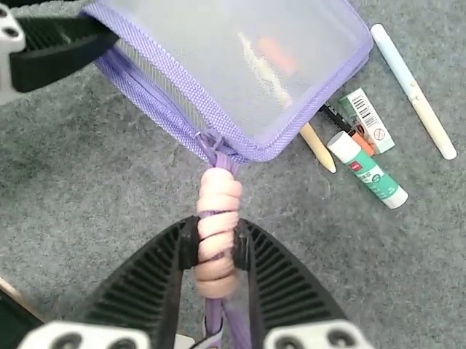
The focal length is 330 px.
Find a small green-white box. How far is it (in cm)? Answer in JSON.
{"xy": [368, 120], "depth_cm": 28.4}
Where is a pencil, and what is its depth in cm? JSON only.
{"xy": [318, 145], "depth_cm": 28.3}
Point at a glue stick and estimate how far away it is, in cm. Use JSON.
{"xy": [368, 170], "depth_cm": 27.9}
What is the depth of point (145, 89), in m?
0.196
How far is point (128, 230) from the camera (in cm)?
26.2
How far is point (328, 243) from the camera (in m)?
0.289
